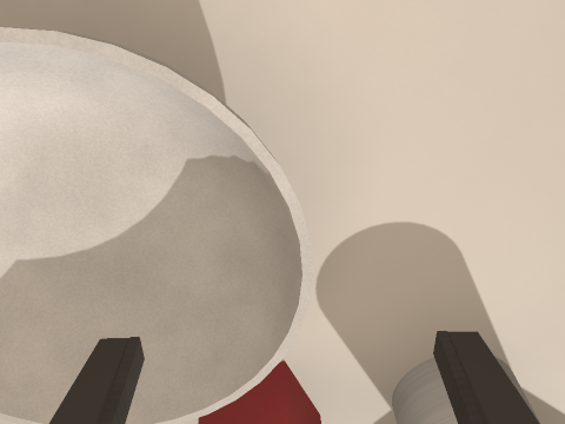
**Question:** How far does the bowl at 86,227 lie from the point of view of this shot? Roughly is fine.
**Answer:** It's roughly 17 centimeters from the lens.

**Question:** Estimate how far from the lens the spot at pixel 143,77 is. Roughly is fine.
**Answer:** 13 centimeters from the camera.

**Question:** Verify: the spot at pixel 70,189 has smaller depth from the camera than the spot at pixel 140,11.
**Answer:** No.

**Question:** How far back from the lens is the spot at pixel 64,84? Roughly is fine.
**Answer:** About 14 centimeters from the camera.

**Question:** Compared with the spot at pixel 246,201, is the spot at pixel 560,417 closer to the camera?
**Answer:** No.

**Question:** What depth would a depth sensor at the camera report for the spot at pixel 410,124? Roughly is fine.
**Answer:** Somewhere near 16 centimeters.

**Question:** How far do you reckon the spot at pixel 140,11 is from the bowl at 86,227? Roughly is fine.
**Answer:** Straight line: 7 centimeters.

